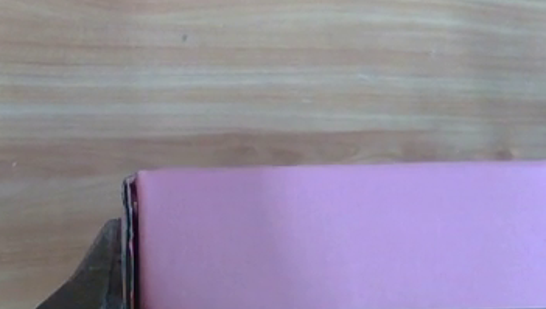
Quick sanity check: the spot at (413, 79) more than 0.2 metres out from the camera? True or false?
True.
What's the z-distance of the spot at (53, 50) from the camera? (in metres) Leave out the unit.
0.23
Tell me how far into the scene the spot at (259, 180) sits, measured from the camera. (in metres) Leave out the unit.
0.10
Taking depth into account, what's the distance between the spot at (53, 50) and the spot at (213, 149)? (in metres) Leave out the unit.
0.07
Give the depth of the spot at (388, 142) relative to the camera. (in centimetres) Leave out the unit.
30
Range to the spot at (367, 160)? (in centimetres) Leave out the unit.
30
